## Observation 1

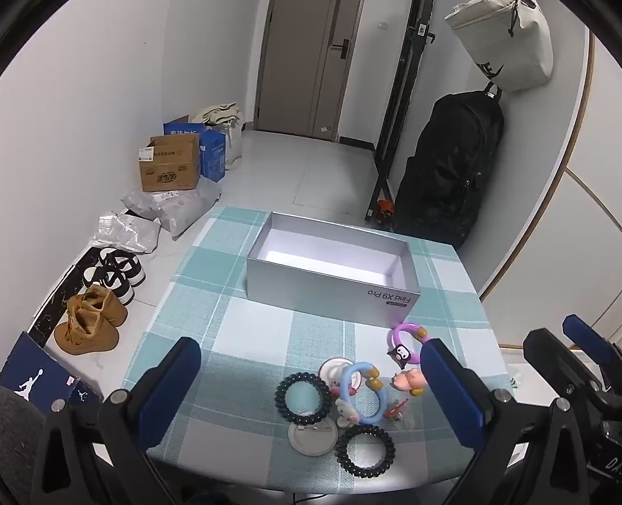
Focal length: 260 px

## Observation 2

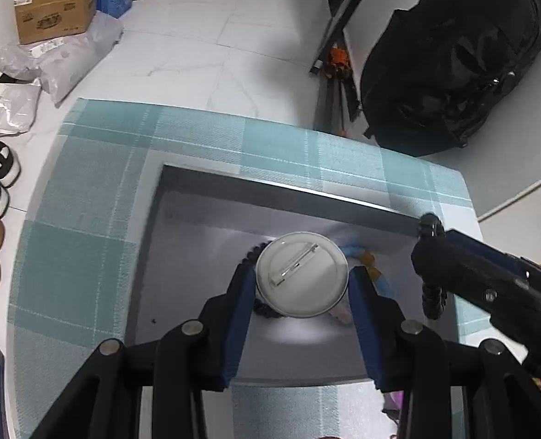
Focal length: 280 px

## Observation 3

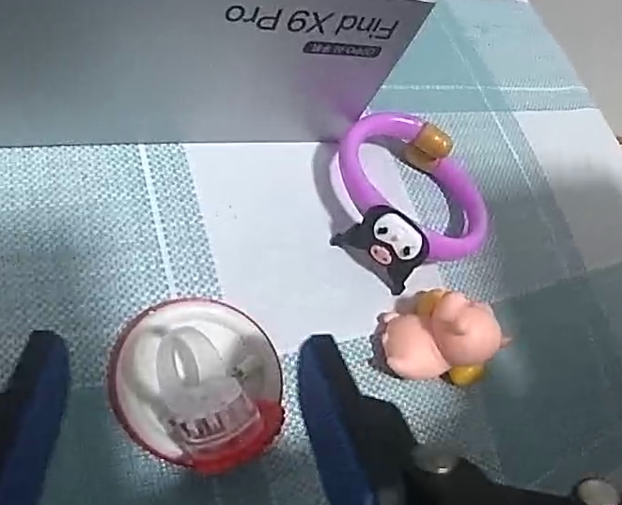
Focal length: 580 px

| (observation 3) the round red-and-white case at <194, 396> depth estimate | 12.9 centimetres |
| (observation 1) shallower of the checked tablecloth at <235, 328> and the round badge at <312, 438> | the round badge |
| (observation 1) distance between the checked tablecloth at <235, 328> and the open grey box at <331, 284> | 10.9 centimetres |
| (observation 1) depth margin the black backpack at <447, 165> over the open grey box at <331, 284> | 23.5 centimetres |
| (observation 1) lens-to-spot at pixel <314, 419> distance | 18.0 centimetres |
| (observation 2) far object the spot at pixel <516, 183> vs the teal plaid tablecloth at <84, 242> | the spot at pixel <516, 183> |
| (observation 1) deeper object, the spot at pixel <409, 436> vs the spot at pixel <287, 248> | the spot at pixel <287, 248> |
